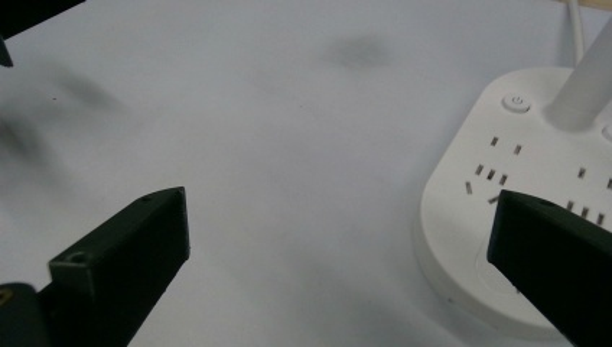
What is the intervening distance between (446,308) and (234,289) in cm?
12.0

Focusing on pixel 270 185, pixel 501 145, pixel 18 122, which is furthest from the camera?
pixel 18 122

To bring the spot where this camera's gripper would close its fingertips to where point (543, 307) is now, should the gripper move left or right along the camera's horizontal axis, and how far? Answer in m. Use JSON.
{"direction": "right", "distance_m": 0.050}

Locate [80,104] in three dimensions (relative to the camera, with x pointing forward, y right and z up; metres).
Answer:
(0.316, -0.229, 0.069)

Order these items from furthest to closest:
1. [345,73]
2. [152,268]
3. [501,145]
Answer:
[345,73]
[501,145]
[152,268]

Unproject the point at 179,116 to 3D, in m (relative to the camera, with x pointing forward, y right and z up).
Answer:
(0.284, -0.114, 0.051)

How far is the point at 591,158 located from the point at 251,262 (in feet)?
0.657

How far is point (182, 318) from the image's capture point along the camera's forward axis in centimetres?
18.3

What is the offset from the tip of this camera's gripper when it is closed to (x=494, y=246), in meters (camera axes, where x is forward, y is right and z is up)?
(-0.022, 0.046, -0.015)

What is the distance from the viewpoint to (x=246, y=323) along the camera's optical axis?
0.579 ft

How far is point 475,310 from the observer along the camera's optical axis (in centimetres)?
14.8

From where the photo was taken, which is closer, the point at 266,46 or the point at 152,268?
the point at 152,268

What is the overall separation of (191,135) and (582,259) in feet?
0.855

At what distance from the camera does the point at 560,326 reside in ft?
0.237

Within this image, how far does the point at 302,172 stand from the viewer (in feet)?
0.751

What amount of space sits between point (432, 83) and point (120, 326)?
0.267m

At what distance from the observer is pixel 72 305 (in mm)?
57

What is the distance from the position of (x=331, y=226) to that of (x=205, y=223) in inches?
3.42

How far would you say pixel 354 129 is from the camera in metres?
0.245

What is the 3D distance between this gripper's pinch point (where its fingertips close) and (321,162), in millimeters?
120

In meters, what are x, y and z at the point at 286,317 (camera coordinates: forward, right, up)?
(0.175, -0.011, -0.080)

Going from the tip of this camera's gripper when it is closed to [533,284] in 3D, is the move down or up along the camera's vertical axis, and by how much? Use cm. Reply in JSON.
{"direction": "down", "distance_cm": 2.1}

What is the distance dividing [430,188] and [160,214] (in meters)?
0.142

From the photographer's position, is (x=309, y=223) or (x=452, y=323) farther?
(x=309, y=223)

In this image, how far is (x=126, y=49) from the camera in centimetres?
36.6

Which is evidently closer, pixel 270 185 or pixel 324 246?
pixel 324 246

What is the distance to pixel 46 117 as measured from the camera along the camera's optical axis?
312 millimetres
